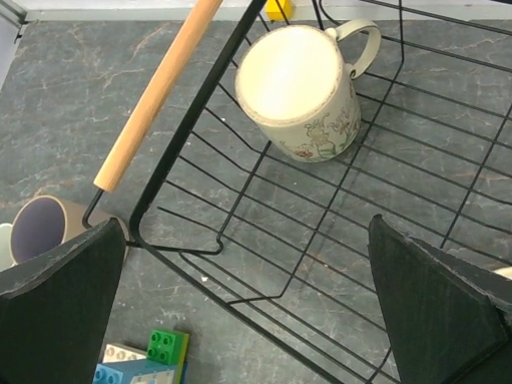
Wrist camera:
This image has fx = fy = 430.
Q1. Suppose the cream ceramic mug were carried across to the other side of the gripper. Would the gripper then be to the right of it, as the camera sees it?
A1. yes

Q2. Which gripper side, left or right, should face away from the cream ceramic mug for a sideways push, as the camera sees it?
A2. left

